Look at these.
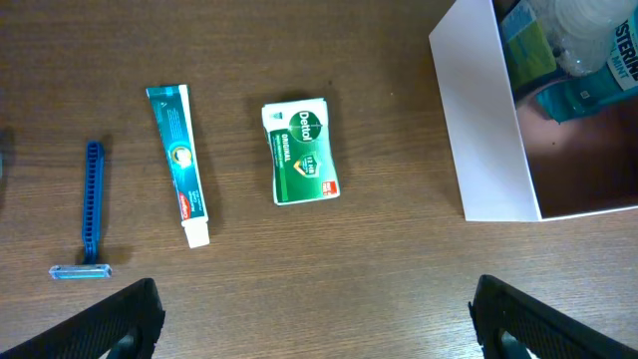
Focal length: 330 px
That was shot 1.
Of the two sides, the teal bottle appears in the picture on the right.
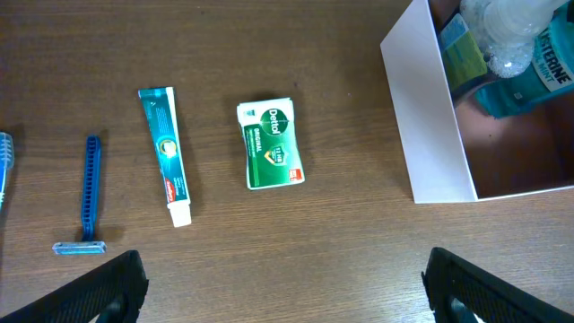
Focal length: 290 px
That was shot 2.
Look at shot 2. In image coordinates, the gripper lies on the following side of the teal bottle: left.
